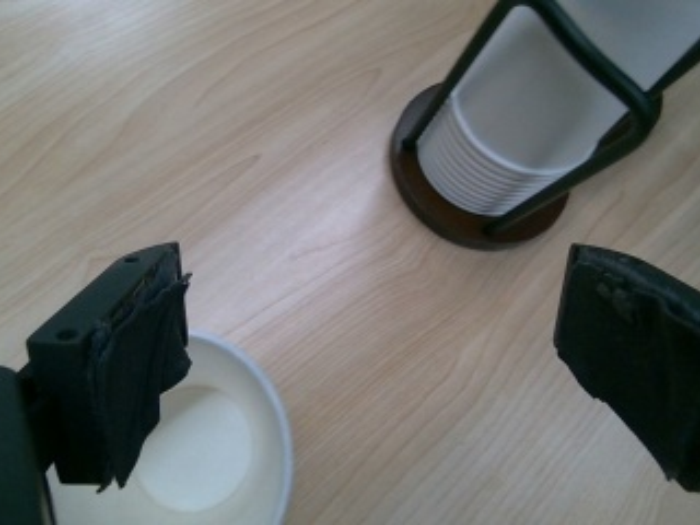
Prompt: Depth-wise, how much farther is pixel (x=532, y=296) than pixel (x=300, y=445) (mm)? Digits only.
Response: 47

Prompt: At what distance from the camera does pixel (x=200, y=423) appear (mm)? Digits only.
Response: 216

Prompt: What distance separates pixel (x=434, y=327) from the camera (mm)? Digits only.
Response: 252

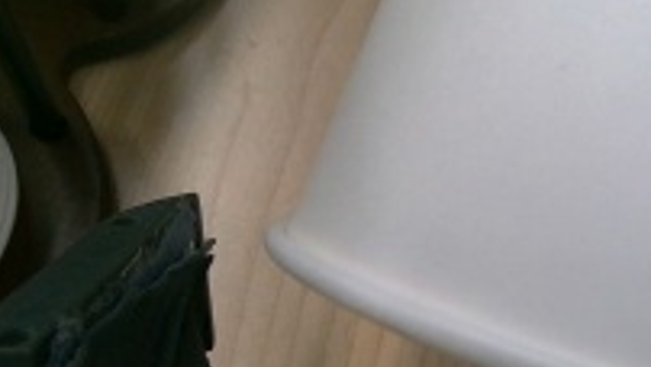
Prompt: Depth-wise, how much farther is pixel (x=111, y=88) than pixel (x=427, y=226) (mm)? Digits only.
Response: 144

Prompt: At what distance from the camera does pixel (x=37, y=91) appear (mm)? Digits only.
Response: 170

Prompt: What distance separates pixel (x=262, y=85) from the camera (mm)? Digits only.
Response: 208

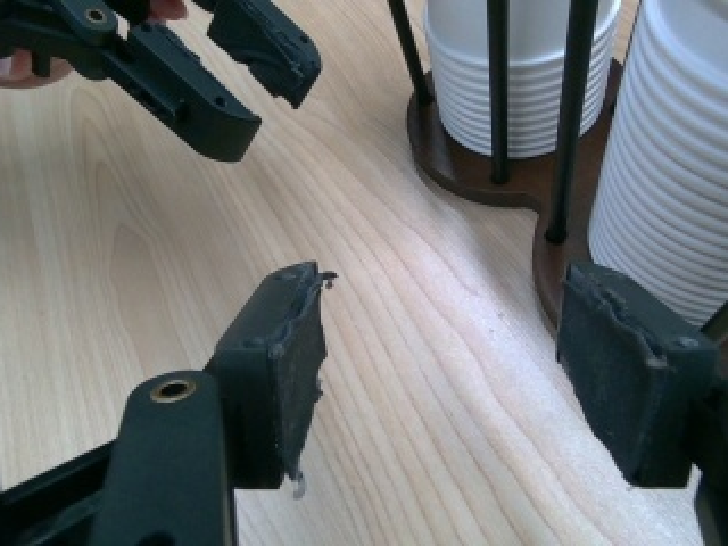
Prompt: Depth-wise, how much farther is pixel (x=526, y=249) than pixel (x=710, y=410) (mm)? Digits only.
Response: 142

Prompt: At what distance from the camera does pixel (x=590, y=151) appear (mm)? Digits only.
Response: 208

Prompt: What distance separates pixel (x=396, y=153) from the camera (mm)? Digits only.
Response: 251

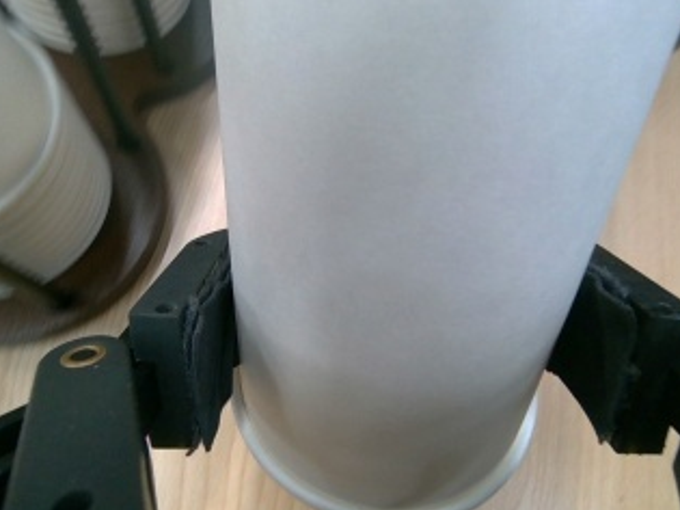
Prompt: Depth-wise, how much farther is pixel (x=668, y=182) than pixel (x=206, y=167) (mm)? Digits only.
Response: 36

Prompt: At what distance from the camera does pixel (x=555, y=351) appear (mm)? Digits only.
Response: 91

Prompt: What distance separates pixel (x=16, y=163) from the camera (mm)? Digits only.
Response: 117

